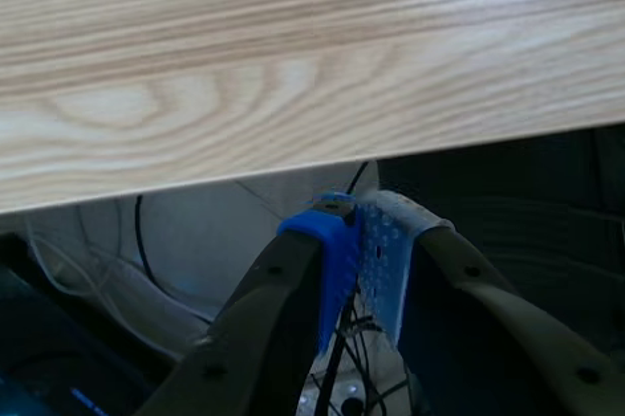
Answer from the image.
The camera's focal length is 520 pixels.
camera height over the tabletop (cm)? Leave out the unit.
16.6
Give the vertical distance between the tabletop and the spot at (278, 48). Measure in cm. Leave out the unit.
0.0
